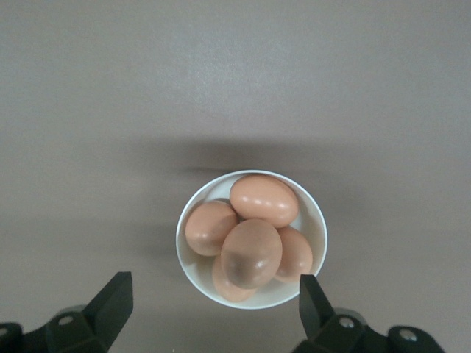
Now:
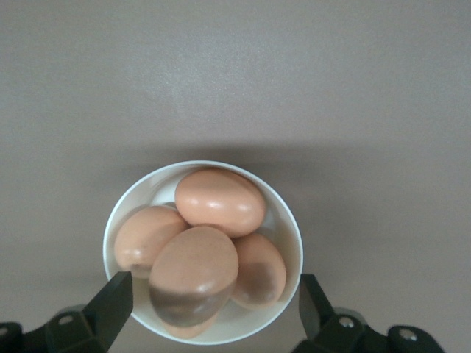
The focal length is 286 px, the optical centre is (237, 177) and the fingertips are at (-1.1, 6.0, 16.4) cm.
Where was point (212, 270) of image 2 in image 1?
[267, 251]
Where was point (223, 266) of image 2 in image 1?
[273, 248]
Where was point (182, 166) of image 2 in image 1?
[238, 173]
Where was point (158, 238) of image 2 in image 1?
[220, 226]
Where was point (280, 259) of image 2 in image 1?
[308, 246]
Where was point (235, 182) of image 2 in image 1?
[276, 186]
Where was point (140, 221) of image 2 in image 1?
[205, 213]
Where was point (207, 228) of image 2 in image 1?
[260, 221]
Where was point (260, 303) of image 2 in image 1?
[292, 278]
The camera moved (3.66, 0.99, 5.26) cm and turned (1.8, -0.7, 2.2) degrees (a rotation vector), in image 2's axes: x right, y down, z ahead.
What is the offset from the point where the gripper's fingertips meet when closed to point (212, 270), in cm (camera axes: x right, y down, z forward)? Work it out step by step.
Same point in image 1: (267, 251)
Lens distortion: small
Corrected for the turn = (267, 251) rotated by (-1.8, 0.7, -2.2) degrees = (274, 259)
Disparity in x = 274 - 212 = 62 px
Pixels from centre = 274 - 237 = 37 px
Depth = (focal length × move right - pixels from centre × move ahead) / disparity = (286 × 3.66 - 37 × 5.26) / 62 = (1046.76 - 194.62) / 62 = 852.14 / 62 = 13.7 cm
Right of the camera = (x - centre x) × depth / focal length = (212 - 237) × 13.7 / 286 = -1.2 cm
Down from the camera = (y - centre y) × depth / focal length = (270 - 177) × 13.7 / 286 = 4.5 cm
From the fingertips = (right, down, depth) - fingertips = (-1.2, 4.5, 13.7) - (-1.1, 6.0, 16.4) = (-0.1, -1.5, -2.7) cm
Would the fingertips close on that exact spot? maybe
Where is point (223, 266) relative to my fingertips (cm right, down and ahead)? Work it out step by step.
Same point in image 1: (273, 248)
Lens distortion: small
Corrected for the turn = (273, 248) rotated by (-1.8, 0.7, -2.2) degrees = (280, 256)
Disparity in x = 280 - 223 = 57 px
Pixels from centre = 280 - 237 = 43 px
Depth = (focal length × move right - pixels from centre × move ahead) / disparity = (286 × 3.66 - 43 × 5.26) / 57 = (1046.76 - 226.18) / 57 = 820.58 / 57 = 14.4 cm
Right of the camera = (x - centre x) × depth / focal length = (223 - 237) × 14.4 / 286 = -0.7 cm
Down from the camera = (y - centre y) × depth / focal length = (266 - 177) × 14.4 / 286 = 4.5 cm
From the fingertips = (right, down, depth) - fingertips = (-0.7, 4.5, 14.4) - (-1.1, 6.0, 16.4) = (0.4, -1.5, -2.0) cm
Would the fingertips close on that exact spot? maybe
